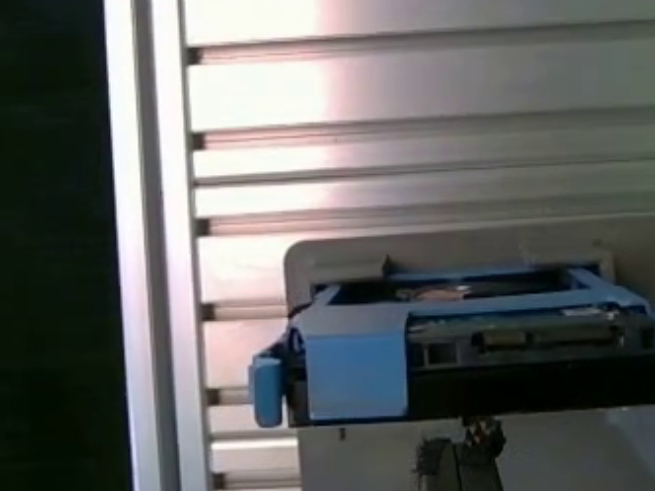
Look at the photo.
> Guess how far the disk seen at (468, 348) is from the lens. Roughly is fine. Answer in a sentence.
I'd say 21 centimetres.
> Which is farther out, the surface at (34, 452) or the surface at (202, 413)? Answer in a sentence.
The surface at (34, 452) lies farther out.
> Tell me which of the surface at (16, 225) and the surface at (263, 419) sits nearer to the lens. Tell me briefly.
The surface at (263, 419), I think.
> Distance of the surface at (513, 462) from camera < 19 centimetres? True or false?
false
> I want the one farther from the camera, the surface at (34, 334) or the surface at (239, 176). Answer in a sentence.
The surface at (34, 334) is deeper.
